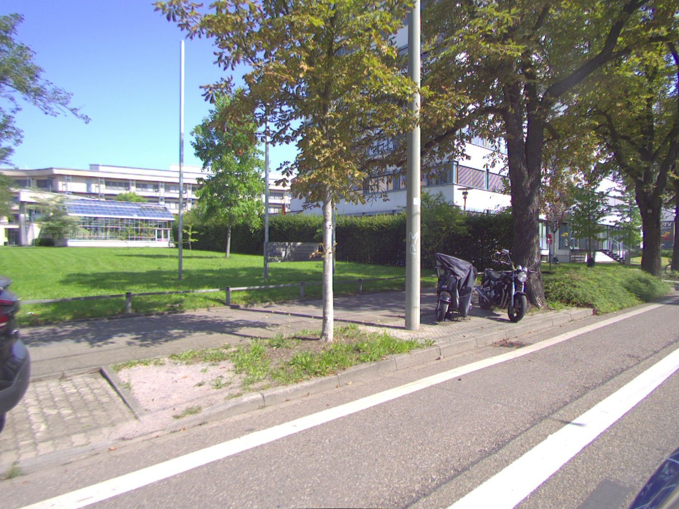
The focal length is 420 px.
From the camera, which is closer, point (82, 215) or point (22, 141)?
point (22, 141)

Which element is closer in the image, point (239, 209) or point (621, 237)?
point (239, 209)

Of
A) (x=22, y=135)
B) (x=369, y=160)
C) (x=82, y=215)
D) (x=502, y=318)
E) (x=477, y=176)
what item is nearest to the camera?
(x=502, y=318)

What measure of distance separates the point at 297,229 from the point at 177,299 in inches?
898

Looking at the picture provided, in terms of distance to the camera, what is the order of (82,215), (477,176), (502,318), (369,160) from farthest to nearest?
1. (82,215)
2. (477,176)
3. (369,160)
4. (502,318)

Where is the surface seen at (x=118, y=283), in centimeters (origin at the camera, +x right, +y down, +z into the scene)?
(-655, 84, 1253)

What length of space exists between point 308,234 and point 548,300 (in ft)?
71.4

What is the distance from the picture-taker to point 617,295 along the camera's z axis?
11661 mm

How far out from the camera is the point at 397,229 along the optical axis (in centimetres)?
2506

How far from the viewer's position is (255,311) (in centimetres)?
908

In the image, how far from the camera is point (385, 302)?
10752 millimetres

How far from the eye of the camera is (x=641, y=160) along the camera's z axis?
1685 centimetres

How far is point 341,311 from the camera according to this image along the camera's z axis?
9342mm

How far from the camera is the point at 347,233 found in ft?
92.4

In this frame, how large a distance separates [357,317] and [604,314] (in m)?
6.10

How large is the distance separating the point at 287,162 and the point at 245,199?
71.2 feet

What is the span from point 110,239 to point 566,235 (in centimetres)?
5273

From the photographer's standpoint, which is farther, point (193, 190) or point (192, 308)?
point (193, 190)

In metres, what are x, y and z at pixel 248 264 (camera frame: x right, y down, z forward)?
(-4.83, 0.51, 22.28)

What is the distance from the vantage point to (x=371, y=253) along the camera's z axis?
2663 cm

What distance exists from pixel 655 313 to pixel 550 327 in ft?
11.3

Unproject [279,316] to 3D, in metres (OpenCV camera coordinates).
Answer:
(-1.23, 1.21, 8.56)

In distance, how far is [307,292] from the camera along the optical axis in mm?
11322
